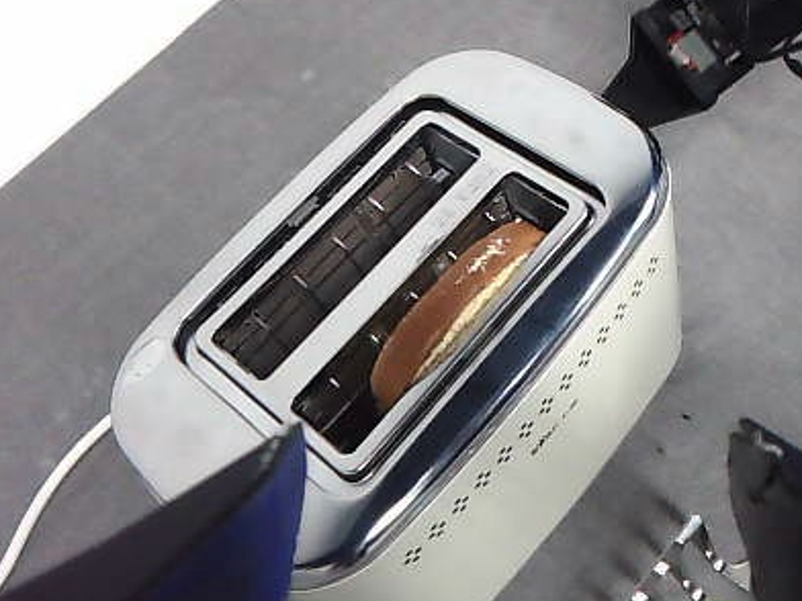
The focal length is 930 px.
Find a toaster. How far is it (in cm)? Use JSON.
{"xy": [432, 495], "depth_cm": 35.0}
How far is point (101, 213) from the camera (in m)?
0.695
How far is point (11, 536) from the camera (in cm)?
57.6
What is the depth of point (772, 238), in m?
0.575
